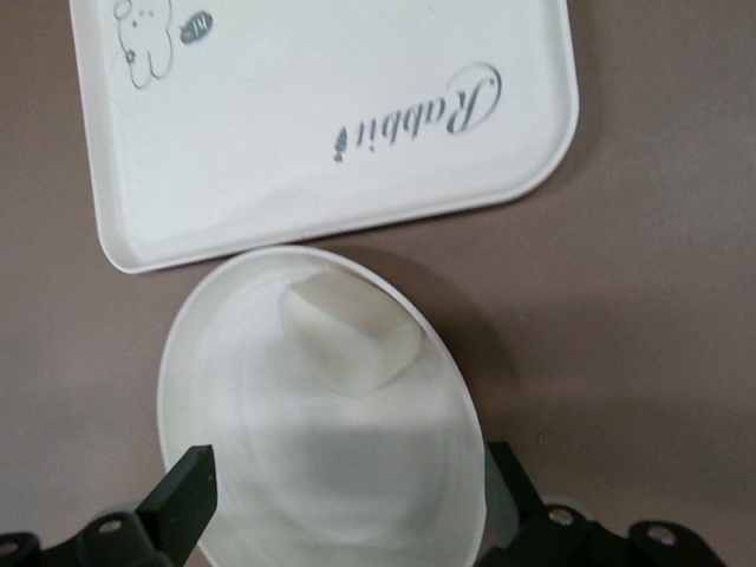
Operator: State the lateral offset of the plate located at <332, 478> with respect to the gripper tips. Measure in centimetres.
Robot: 1.4 cm left
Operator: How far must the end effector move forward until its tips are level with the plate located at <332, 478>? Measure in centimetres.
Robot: Approximately 7.4 cm
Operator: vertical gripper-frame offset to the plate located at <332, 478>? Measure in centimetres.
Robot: 5.3 cm down
